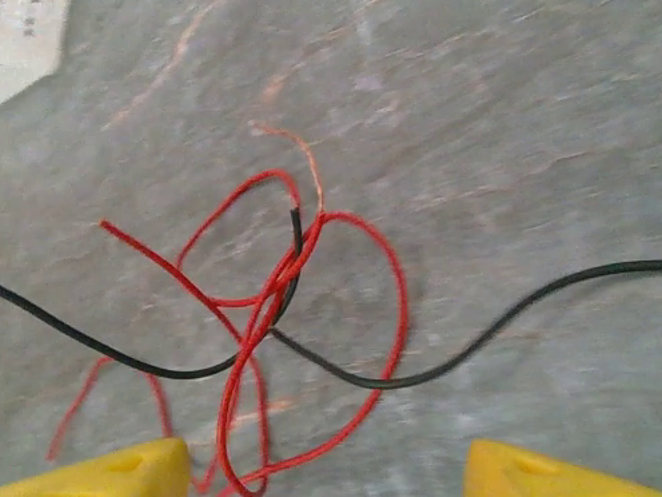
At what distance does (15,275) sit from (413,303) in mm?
393

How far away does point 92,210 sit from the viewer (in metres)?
0.388

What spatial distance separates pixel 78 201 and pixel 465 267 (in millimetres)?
328

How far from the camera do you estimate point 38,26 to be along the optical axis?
46.8 centimetres

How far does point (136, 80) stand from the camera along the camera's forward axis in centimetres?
39.0

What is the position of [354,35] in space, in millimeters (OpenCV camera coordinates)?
(11, -105, 260)

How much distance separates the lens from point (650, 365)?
15.2 cm

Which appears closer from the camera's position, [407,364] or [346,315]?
[407,364]

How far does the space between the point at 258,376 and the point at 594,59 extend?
0.190m

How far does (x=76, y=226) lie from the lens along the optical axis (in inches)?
15.65

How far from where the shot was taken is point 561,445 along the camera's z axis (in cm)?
16.1

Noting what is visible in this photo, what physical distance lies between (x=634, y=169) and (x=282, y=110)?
17.4 centimetres

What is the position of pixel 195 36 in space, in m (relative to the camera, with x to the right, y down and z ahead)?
(-0.091, -0.141, 0.353)

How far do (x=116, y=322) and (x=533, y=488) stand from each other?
12.23 inches

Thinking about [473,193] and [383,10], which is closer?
[473,193]

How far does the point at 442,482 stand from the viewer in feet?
0.592

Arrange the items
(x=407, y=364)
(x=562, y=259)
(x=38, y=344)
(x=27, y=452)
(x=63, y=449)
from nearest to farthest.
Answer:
(x=562, y=259) → (x=407, y=364) → (x=63, y=449) → (x=27, y=452) → (x=38, y=344)

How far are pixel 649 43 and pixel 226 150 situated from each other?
210 millimetres

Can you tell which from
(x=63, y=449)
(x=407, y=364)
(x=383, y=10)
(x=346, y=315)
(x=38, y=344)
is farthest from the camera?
(x=38, y=344)

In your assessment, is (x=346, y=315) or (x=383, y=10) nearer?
(x=346, y=315)

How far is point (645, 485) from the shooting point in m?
0.145

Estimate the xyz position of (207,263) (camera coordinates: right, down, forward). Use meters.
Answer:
(-0.069, 0.009, 0.289)

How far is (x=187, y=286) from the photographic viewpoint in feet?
0.929
